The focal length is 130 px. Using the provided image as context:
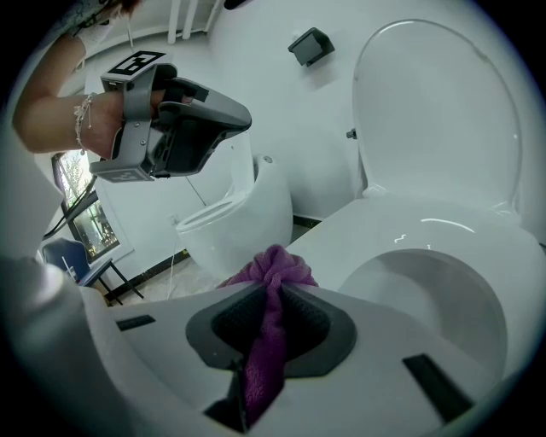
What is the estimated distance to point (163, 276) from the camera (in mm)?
932

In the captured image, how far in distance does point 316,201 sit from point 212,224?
66.5cm

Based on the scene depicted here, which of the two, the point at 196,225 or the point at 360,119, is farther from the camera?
the point at 196,225

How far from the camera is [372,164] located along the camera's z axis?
23.8cm

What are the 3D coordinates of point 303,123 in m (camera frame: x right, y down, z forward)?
(0.167, -0.555, 0.638)

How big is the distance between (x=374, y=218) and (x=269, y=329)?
208 mm

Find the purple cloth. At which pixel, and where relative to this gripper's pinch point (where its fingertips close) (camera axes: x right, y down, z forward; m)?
(271, 282), offset (0.005, 0.001, -0.005)

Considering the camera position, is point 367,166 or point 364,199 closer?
point 364,199

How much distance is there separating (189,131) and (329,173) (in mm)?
703

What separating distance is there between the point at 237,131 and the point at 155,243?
57.52 inches

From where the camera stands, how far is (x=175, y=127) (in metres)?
0.115

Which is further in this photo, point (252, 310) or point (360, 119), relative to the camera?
point (360, 119)

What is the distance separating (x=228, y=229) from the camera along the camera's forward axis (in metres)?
0.546

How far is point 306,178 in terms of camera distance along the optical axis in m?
0.834

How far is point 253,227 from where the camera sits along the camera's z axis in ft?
1.969

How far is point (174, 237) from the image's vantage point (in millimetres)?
1102

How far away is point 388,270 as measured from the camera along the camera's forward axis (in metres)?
0.212

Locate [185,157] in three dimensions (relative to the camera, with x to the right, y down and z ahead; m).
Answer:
(-0.116, -0.081, 0.140)
